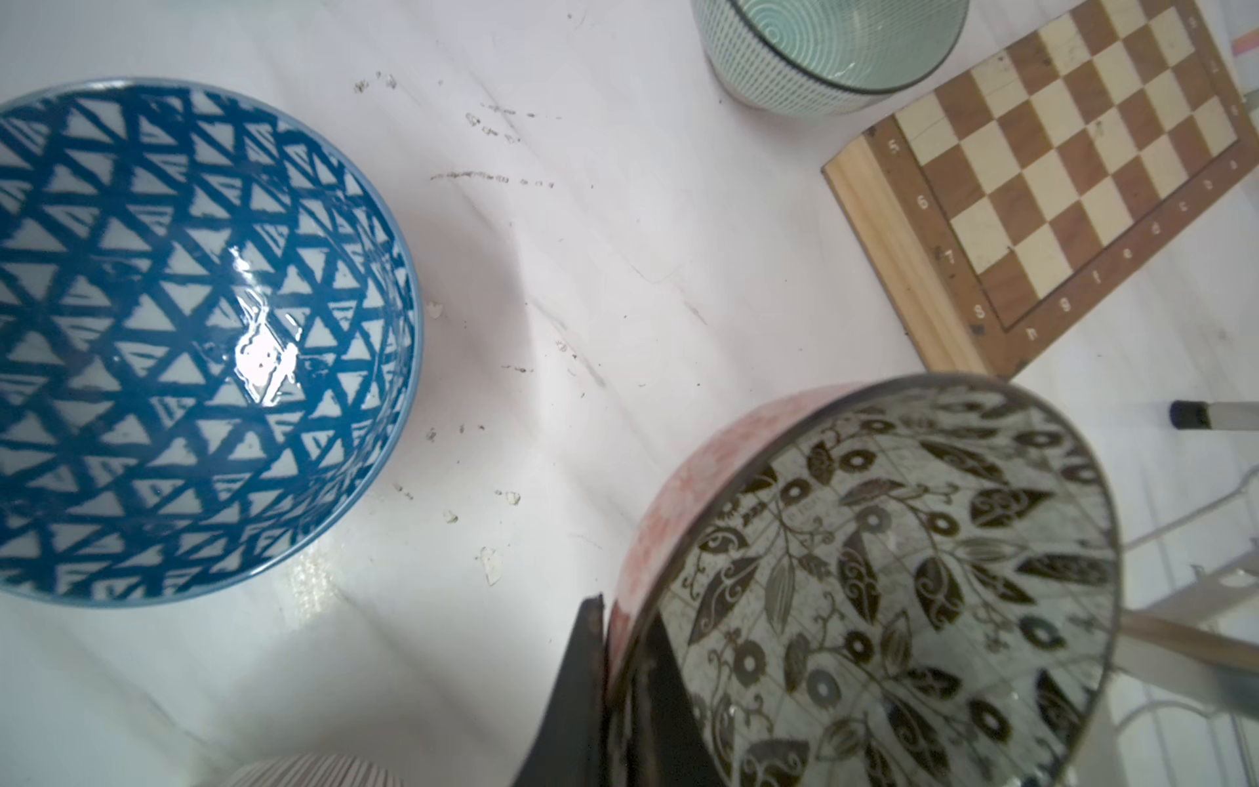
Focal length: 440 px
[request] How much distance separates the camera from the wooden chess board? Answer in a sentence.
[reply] In camera coordinates, the wooden chess board has a depth of 0.199 m.
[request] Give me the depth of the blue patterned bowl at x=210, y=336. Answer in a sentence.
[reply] The distance from the camera to the blue patterned bowl at x=210, y=336 comes out to 0.147 m.
